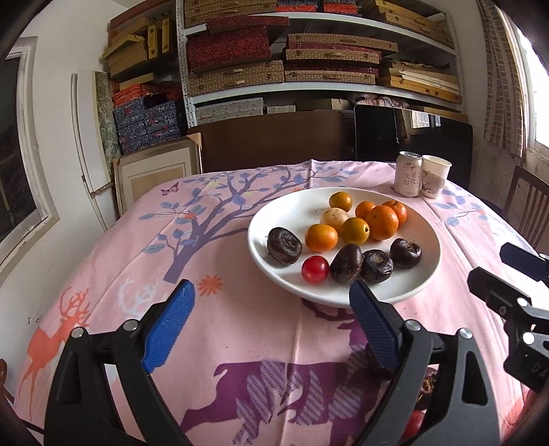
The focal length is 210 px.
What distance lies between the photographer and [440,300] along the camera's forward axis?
171mm

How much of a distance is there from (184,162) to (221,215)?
0.877 m

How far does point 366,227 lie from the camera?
24.4 centimetres

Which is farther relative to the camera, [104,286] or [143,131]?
[143,131]

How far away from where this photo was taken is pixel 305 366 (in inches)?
5.78

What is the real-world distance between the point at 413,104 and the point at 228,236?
1.471 m

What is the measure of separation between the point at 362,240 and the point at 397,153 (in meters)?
1.068

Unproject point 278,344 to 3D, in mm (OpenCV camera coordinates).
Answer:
(6, 106, 167)

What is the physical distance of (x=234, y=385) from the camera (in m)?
0.135

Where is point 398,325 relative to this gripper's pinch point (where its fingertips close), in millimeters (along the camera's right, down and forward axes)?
(51, 5, -64)

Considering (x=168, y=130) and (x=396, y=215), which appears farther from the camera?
(x=168, y=130)

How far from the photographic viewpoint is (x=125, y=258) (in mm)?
280

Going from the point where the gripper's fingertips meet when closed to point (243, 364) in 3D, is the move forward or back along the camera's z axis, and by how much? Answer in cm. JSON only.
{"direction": "forward", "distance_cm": 2.2}

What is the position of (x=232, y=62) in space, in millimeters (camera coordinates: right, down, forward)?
(-197, -826, 822)

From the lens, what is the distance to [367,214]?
0.268 m

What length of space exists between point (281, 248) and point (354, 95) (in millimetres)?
1259

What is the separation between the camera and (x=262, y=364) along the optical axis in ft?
0.500

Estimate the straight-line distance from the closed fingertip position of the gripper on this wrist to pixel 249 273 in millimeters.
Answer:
122

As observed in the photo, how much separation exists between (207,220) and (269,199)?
133 mm

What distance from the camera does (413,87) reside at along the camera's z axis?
0.836 m

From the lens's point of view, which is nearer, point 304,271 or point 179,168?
point 304,271

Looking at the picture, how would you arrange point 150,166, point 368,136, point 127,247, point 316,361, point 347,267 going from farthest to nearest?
point 150,166
point 368,136
point 127,247
point 347,267
point 316,361

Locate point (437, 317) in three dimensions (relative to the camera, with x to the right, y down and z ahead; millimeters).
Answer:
(174, 96, 155)

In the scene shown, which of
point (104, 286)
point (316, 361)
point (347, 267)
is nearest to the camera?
point (316, 361)

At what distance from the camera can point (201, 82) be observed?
92.4cm

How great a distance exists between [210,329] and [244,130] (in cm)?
108.7

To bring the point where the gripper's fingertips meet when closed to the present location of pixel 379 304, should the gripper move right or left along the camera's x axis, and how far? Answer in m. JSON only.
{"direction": "right", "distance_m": 0.049}
